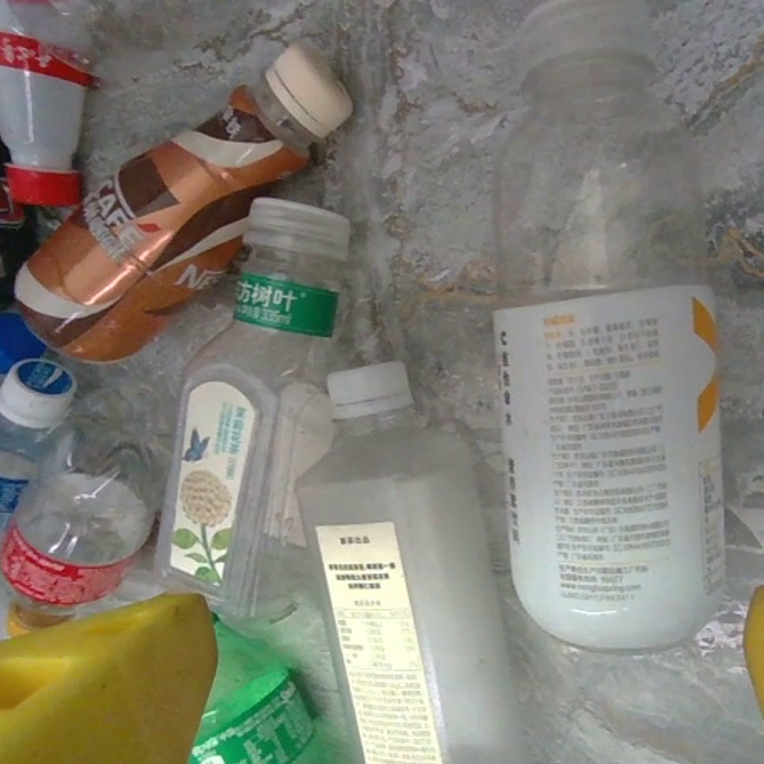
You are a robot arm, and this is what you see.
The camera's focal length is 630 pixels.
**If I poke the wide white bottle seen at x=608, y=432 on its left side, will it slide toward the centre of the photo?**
no

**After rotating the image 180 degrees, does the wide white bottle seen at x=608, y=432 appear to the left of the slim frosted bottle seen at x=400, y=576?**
yes

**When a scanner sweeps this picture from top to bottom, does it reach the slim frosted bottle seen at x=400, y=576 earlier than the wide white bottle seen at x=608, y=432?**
no

